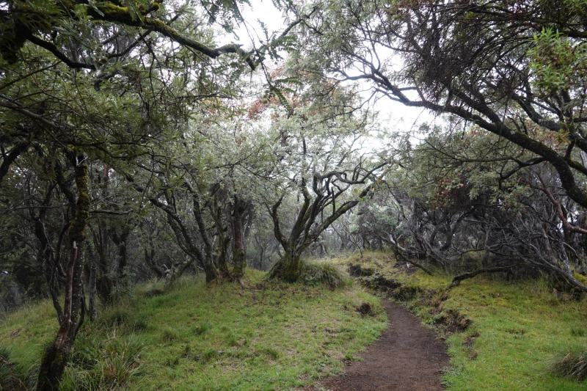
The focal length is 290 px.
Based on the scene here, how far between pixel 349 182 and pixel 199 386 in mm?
7006

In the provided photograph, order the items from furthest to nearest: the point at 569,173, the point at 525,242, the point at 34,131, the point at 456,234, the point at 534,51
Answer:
1. the point at 456,234
2. the point at 525,242
3. the point at 569,173
4. the point at 34,131
5. the point at 534,51

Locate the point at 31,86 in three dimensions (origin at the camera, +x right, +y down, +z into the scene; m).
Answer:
(-2.59, -1.07, 2.88)

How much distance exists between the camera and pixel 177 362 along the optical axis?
18.3 feet

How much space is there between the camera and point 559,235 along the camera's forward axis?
8.04 m

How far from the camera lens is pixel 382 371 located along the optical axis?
5.58 meters

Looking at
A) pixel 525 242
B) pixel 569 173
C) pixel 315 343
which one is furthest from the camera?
pixel 525 242

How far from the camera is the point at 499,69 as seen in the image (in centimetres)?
460

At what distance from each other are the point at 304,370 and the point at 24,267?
14957 mm

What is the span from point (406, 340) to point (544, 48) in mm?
7220

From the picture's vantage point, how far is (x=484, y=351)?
223 inches

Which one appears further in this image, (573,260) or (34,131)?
(573,260)

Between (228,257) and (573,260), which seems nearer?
(573,260)

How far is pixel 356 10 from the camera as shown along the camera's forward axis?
5633mm

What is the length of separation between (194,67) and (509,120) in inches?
250

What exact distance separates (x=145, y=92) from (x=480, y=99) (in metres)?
4.89

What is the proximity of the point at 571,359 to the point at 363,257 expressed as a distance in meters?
12.4

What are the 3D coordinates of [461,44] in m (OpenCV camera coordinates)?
(2.27, -2.04, 3.93)

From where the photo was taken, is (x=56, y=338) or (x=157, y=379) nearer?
(x=56, y=338)

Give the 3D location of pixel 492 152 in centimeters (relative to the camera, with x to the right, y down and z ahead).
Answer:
(449, -96, 657)

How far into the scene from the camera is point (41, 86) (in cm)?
308

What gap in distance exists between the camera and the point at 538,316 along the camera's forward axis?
22.7ft

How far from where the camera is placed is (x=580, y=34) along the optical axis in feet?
8.73
